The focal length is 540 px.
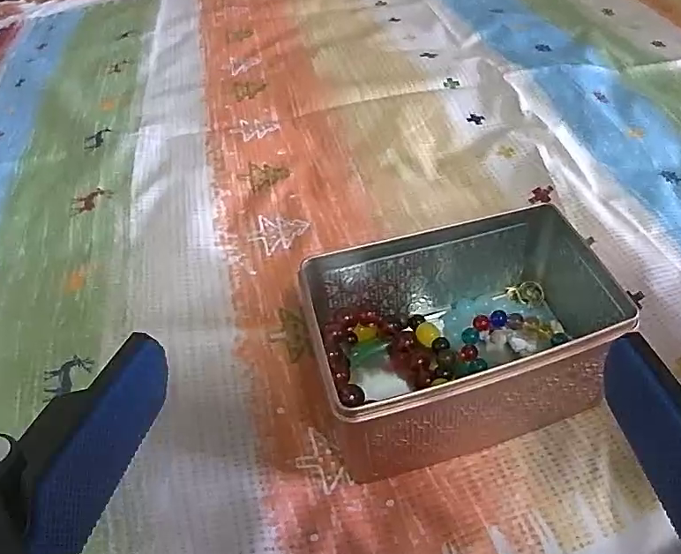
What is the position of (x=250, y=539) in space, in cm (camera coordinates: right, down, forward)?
(-4.2, 12.1, 22.5)

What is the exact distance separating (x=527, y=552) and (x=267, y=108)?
0.411m

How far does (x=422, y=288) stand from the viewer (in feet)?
0.961

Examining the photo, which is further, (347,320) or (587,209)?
(587,209)

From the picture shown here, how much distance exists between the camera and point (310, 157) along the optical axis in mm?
424

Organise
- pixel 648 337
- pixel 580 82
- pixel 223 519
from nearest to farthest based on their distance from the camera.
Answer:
pixel 223 519
pixel 648 337
pixel 580 82

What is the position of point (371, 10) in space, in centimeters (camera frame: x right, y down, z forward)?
(3.6, -33.1, 61.7)

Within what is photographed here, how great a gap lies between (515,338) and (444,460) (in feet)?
0.260

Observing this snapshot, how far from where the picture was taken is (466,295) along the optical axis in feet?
1.003

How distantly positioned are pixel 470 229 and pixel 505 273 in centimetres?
4.6

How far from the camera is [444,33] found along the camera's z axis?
565mm

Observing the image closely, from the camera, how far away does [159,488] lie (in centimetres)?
24.2

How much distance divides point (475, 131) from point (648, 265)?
0.646 feet

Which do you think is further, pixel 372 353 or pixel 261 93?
pixel 261 93

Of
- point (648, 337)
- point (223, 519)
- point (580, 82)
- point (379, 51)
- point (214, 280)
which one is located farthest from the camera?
point (379, 51)

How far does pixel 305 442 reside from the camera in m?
0.263

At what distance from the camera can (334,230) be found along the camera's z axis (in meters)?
0.363

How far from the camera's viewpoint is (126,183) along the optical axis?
0.402m

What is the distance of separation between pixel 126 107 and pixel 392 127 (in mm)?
261

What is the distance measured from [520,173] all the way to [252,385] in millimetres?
255

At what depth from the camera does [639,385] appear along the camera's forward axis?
91 millimetres

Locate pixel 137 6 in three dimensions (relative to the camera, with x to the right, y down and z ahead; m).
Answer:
(-0.295, -0.366, 0.655)

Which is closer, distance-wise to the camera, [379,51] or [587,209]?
[587,209]
